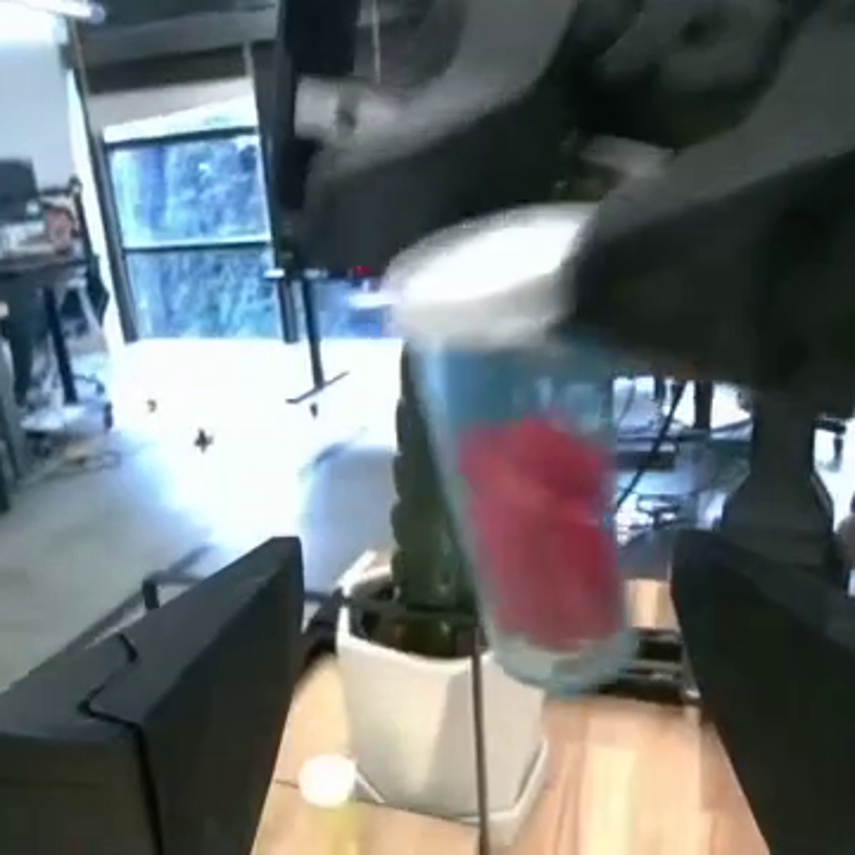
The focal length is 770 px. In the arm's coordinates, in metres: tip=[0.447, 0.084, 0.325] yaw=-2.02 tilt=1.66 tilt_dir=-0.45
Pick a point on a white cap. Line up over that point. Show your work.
White cap: at (473, 286)
Going straight down, the gripper lands at: (486, 569)
Error right in the image: about -0.001 m
Error up in the image: about -0.010 m (measured parallel to the ground, though from here the point appears above the landing spot)
Image right, in the arm's axes = (cos(yaw), sin(yaw)) = (cos(-2.02), sin(-2.02)) = (-0.434, -0.901)
Image up, in the arm's axes = (-sin(yaw), cos(yaw)) = (0.901, -0.434)
Move = error right * image right + error up * image up = -0.001 * (-0.434, -0.901) + (-0.010) * (0.901, -0.434) = (-0.009, 0.005) m
New position = tip + move = (0.447, 0.084) + (-0.009, 0.005) = (0.438, 0.089) m
Distance to move = sqrt((-0.009)^2 + 0.005^2) = 0.010 m
Already lined up (within 0.02 m)? 0.010 < 0.02, so yes
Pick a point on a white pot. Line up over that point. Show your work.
White pot: at (404, 689)
Going straight down, the gripper lands at: (486, 569)
Error right in the image: about -0.029 m
Error up in the image: about 0.277 m (measured parallel to the ground, though from here the point appears below the landing spot)
Image right, in the arm's axes = (cos(yaw), sin(yaw)) = (cos(-2.02), sin(-2.02)) = (-0.434, -0.901)
Image up, in the arm's axes = (-sin(yaw), cos(yaw)) = (0.901, -0.434)
Move = error right * image right + error up * image up = -0.029 * (-0.434, -0.901) + 0.277 * (0.901, -0.434) = (0.262, -0.094) m
New position = tip + move = (0.447, 0.084) + (0.262, -0.094) = (0.709, -0.010) m
Distance to move = sqrt(0.262^2 + (-0.094)^2) = 0.278 m
Already lined up (within 0.02 m)? 0.278 >= 0.02, so no
